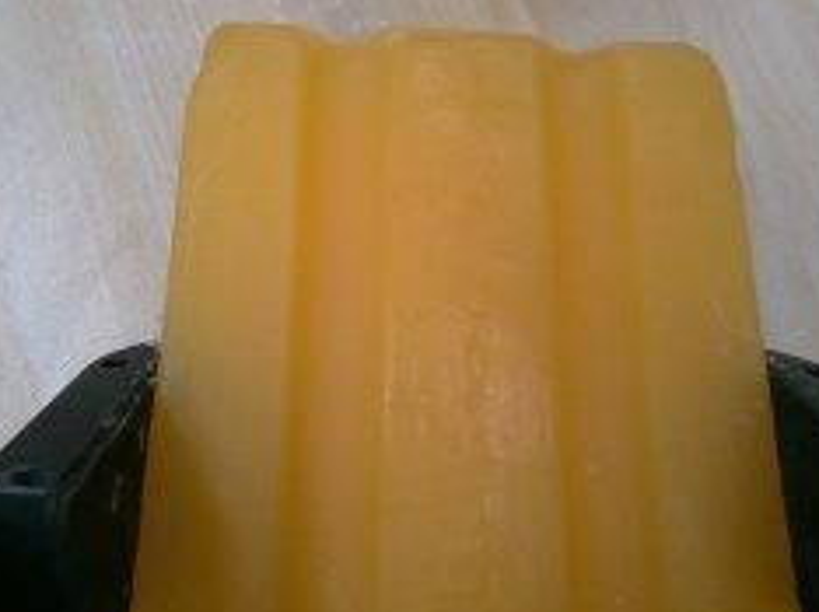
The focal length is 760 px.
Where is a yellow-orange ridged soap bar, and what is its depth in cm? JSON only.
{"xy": [463, 561], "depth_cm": 7.5}
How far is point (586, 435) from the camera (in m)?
0.080
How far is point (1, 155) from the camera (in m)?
0.161
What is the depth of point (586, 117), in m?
0.091
